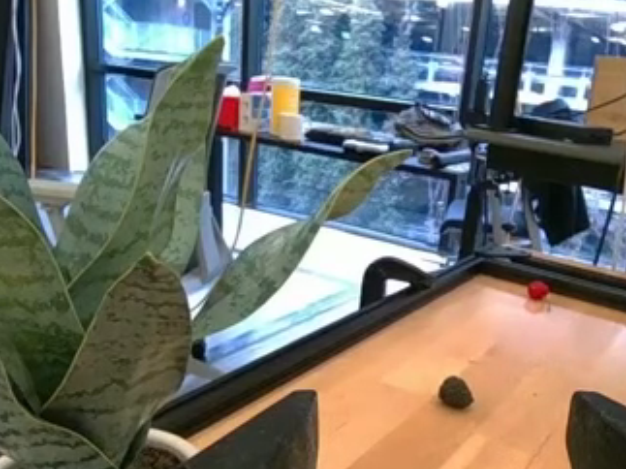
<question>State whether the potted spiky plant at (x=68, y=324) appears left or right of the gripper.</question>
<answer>Left.</answer>
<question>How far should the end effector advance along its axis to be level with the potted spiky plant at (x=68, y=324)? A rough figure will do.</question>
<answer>Approx. 3 inches.</answer>
